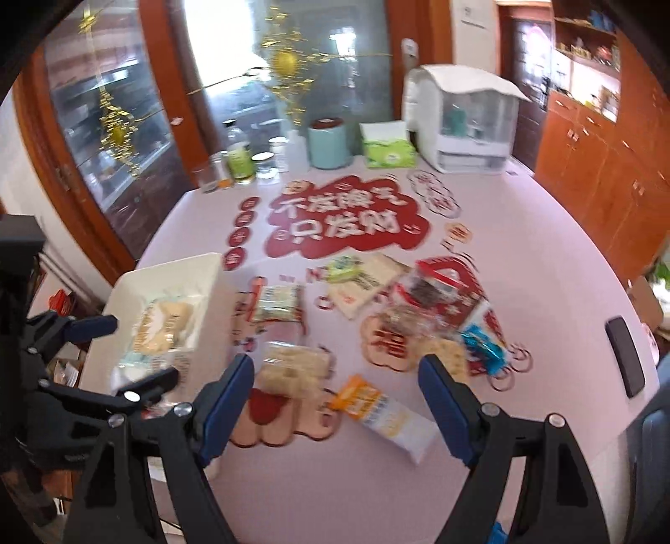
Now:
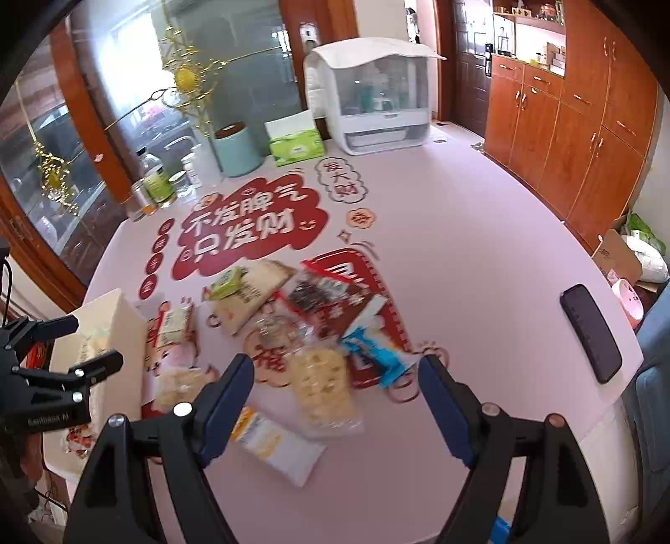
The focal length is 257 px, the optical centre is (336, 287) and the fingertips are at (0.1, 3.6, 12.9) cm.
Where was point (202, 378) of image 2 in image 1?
[320, 359]
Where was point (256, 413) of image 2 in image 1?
[383, 394]
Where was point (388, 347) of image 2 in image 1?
[498, 344]
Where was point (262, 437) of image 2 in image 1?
[389, 417]
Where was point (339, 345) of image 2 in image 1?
[457, 337]
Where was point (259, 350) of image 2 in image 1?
[379, 336]
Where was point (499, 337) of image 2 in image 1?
[565, 349]
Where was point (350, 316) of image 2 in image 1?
[464, 314]
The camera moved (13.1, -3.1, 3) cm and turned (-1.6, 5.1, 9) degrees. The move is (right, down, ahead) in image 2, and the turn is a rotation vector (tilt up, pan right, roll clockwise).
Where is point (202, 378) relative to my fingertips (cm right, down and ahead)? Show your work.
Match in image 1: (320, 359)
Lens distortion: too large to triangulate
Estimated depth ~ 26.7 cm
Right of the camera ~ -16.3 cm
Down from the camera ~ 11.1 cm
Offset = (right, down, depth) - fingertips = (-16.3, 11.1, 26.7) - (0.1, 3.6, 12.9) = (-16.4, 7.5, 13.8) cm
Between the fingers? no
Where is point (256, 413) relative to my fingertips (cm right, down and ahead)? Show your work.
Match in image 1: (383, 394)
Lens distortion: too large to triangulate
Estimated depth ~ 24.2 cm
Right of the camera ~ -8.5 cm
Down from the camera ~ 13.4 cm
Offset = (right, down, depth) - fingertips = (-8.5, 13.4, 24.2) - (0.1, 3.6, 12.9) = (-8.6, 9.8, 11.3) cm
Between the fingers? no
